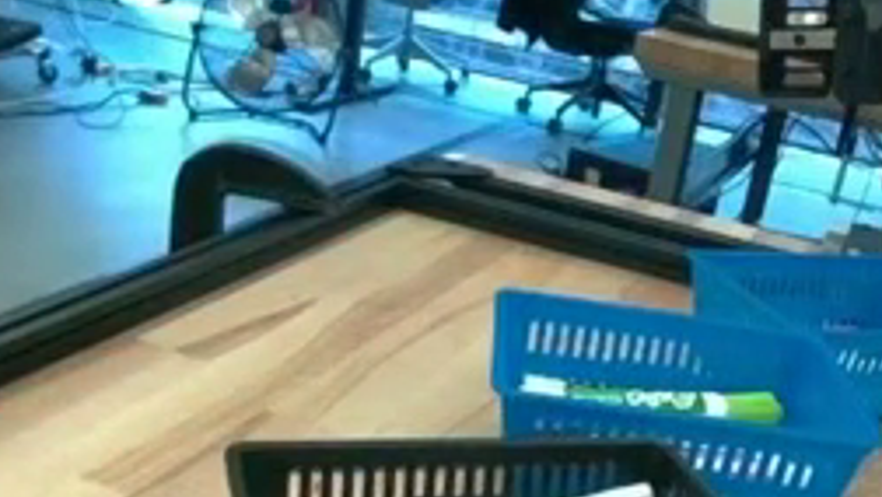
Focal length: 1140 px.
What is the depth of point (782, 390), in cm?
52.5
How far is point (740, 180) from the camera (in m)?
3.190
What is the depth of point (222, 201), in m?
0.709
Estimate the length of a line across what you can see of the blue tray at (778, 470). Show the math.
True size ≈ 16.9 cm
Opposite edges: (499, 322), (859, 468)
Apparent size = sqrt((859 - 499)^2 + (468 - 322)^2) = 388 px
